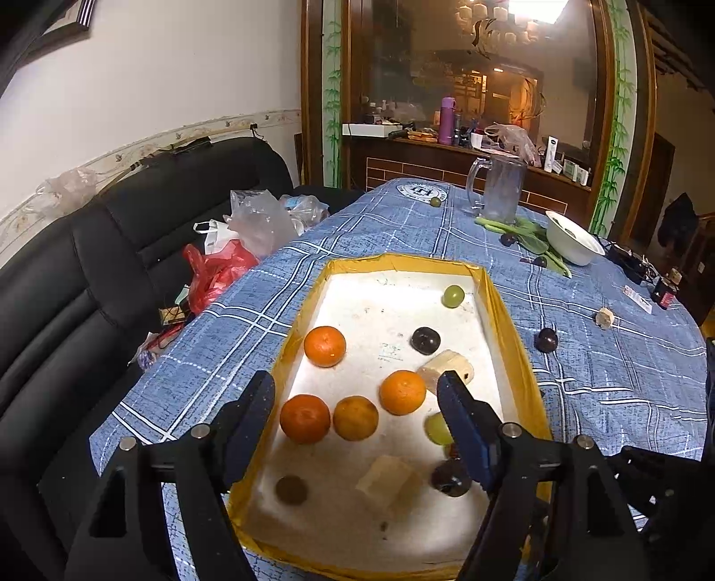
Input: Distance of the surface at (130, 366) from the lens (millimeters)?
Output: 567 mm.
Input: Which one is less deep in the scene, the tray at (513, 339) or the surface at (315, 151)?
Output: The tray at (513, 339).
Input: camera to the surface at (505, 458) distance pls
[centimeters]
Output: 6.2 cm.
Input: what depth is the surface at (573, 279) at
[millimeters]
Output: 354 mm.
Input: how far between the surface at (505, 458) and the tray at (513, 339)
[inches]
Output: 6.8 in.
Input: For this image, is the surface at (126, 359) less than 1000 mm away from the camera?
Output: Yes.
